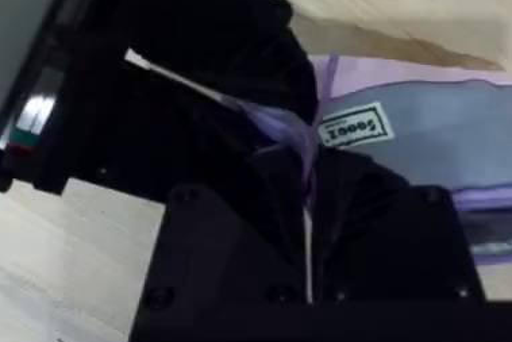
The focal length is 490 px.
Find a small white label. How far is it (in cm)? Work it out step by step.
Location: (353, 127)
Endpoints: (321, 136), (387, 119)
Size in the image = √((387 - 321)² + (136 - 119)²) = 68 px
True size ≈ 3.1 cm
Depth = focal length × true size / size in the image = 490 × 3.1 / 68 = 22.3 cm
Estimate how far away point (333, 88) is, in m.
0.22
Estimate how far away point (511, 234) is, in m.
0.22
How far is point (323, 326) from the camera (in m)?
0.11
